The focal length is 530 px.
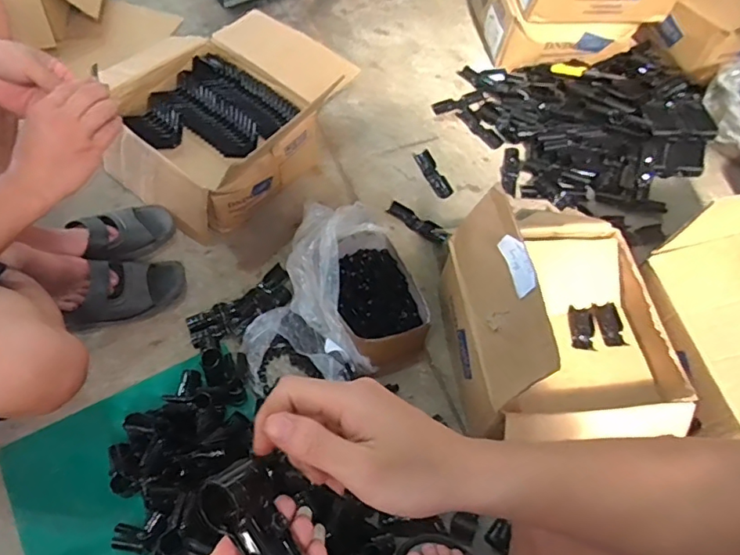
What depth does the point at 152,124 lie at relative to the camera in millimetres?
1032

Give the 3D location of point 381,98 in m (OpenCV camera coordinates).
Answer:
(0.019, -0.399, 1.277)

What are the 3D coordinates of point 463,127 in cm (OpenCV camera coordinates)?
(19.3, -31.7, 123.1)

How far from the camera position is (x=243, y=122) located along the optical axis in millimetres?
1047

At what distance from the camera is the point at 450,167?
1.166 metres

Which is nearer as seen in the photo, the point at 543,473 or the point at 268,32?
the point at 543,473

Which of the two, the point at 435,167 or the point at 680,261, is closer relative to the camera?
the point at 680,261

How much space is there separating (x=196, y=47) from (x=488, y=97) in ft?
2.086

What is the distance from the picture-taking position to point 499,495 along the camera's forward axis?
0.986 ft

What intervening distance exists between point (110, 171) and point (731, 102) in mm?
1242

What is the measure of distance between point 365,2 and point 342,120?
415 mm

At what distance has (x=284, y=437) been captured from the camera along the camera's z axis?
28.8 centimetres

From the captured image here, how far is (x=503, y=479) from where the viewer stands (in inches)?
11.84

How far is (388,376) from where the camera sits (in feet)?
3.025

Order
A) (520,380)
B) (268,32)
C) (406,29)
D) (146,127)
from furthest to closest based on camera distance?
(406,29) > (268,32) > (146,127) > (520,380)

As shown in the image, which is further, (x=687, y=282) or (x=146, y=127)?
(x=146, y=127)

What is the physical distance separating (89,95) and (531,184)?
0.830m

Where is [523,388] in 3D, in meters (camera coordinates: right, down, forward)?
(0.191, 0.143, 0.691)

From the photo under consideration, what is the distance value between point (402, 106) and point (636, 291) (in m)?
0.647

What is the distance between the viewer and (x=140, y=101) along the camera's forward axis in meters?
1.084

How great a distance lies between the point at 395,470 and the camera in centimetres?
29.0

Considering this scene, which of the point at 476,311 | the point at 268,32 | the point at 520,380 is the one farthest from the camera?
the point at 268,32

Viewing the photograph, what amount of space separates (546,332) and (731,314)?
371 millimetres
